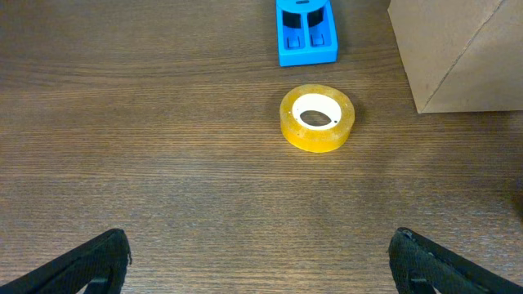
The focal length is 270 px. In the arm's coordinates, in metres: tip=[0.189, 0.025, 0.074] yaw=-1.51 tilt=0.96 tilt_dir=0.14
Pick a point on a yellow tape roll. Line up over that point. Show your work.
Yellow tape roll: pixel (320, 139)
Going straight down, the gripper lands at: (275, 264)
Gap right in the image ≈ 0.036 m
Gap up in the image ≈ 0.083 m
Image right, in the arm's axes = (cos(yaw), sin(yaw)) = (cos(-1.51), sin(-1.51)) = (0.061, -0.998)
Image up, in the arm's axes = (-sin(yaw), cos(yaw)) = (0.998, 0.061)
Move = gap right × image right + gap up × image up = 0.036 × (0.061, -0.998) + 0.083 × (0.998, 0.061) = (0.085, -0.031) m
Goal = tip + move = (0.189, 0.025) + (0.085, -0.031) = (0.274, -0.006) m
Length of the move = √(0.085² + (-0.031)²) = 0.090 m
Already lined up (within 0.02 m)? 0.090 ≥ 0.02, so no
